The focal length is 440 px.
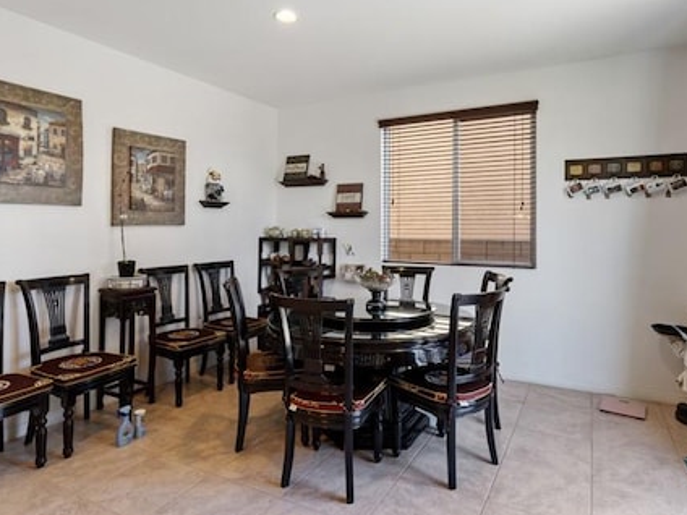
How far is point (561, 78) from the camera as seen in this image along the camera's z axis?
11.9ft

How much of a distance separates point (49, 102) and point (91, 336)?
1728mm

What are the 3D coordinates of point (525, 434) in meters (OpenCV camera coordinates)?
(1.22, 1.18, 2.97)

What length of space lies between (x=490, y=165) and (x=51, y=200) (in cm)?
355

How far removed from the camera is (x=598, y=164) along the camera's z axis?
3.52 meters

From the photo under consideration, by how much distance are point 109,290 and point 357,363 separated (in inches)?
80.9

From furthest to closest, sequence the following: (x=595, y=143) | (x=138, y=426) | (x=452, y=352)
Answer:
1. (x=595, y=143)
2. (x=138, y=426)
3. (x=452, y=352)

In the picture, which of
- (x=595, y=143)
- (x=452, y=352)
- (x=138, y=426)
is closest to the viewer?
(x=452, y=352)

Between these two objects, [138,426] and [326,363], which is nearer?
[326,363]

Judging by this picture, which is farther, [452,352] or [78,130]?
[78,130]

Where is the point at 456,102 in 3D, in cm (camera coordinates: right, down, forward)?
(108, -148, 410)

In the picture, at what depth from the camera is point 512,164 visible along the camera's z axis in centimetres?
391

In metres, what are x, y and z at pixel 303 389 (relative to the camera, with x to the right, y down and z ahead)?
(-0.21, 0.70, 2.41)

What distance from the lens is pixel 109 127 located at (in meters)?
3.52

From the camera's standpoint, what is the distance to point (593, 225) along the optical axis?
11.8ft

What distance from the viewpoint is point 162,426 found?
317 cm

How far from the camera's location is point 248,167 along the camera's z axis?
15.9ft

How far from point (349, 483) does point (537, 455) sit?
123 cm

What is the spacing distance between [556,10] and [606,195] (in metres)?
1.57

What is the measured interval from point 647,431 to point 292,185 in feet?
12.9

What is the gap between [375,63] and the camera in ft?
12.1

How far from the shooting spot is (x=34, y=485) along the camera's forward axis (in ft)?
8.16
